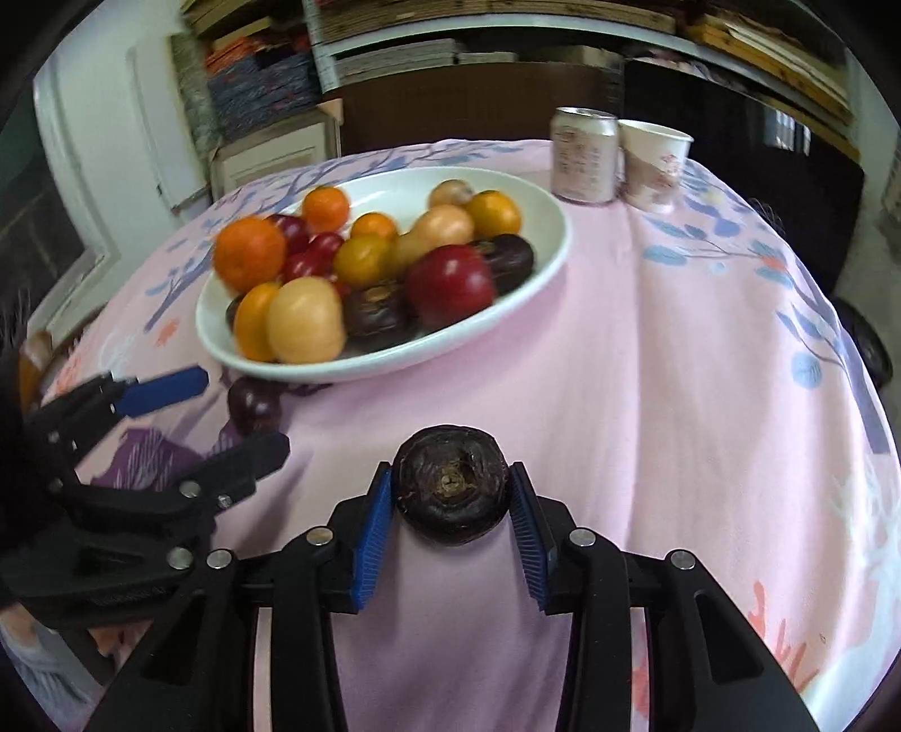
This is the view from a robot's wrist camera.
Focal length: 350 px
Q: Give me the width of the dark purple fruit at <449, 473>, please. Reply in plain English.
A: The true width of the dark purple fruit at <449, 473> is 3.9 centimeters.
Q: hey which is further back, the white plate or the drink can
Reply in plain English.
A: In terms of distance to the camera, between the white plate and the drink can the larger belongs to the white plate.
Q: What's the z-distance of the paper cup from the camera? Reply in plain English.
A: From where the picture was taken, the paper cup is about 21.3 centimeters away.
